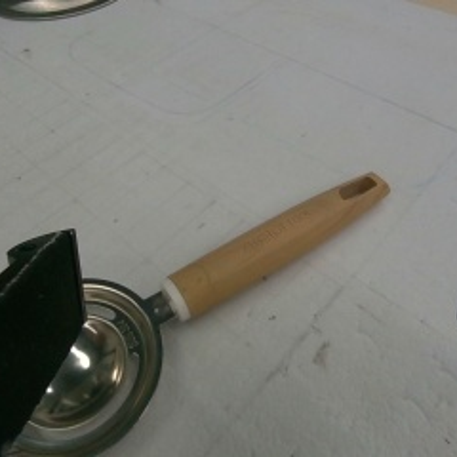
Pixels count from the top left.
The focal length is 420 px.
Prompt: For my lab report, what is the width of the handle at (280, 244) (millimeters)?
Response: 22

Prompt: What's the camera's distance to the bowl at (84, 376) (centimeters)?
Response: 14.9

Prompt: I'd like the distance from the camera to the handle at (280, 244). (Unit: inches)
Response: 7.1

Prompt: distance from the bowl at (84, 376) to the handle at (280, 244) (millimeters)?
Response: 94

